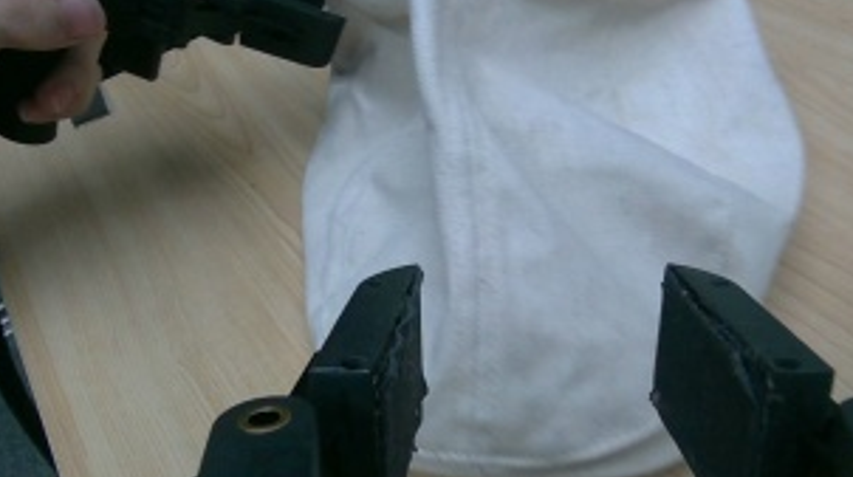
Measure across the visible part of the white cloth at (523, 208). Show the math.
Real size ≈ 19.7 cm
Edges: (306, 208), (795, 208)
Size in pixels = 795 − 306 = 489 px
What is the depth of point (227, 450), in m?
0.065
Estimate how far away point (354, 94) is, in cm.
27.1
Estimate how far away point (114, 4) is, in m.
0.235
